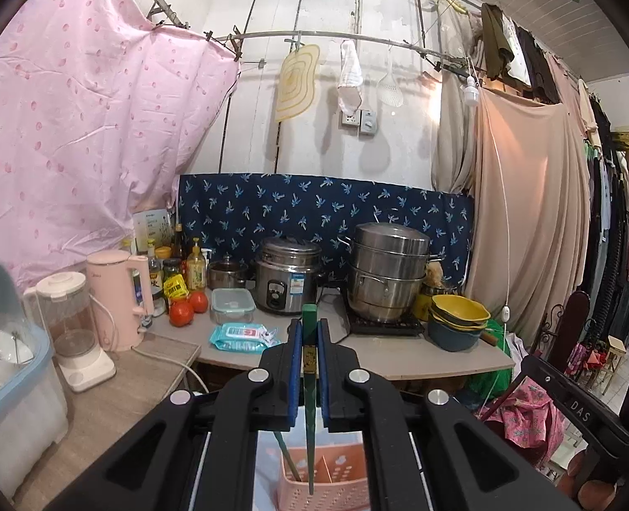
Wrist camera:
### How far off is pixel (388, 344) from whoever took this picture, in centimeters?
79.5 centimeters

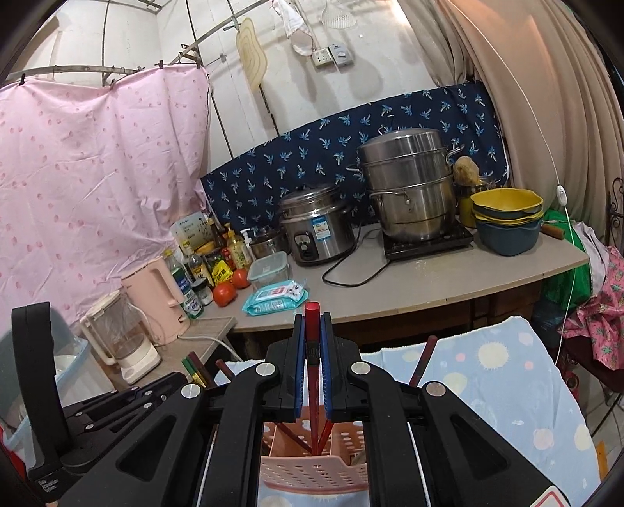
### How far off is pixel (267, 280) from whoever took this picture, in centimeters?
77.8 centimeters

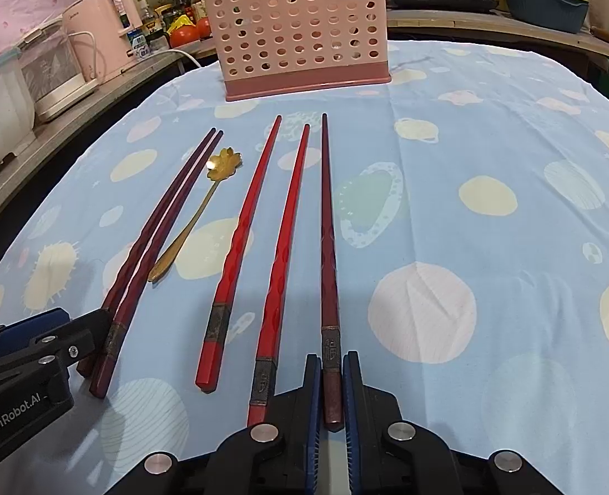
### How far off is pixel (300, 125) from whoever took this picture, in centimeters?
27.1 centimeters

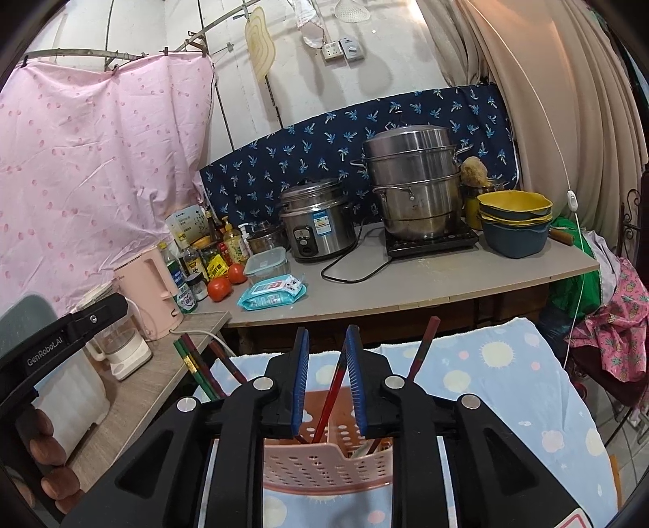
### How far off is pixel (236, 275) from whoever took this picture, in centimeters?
87.4 centimeters

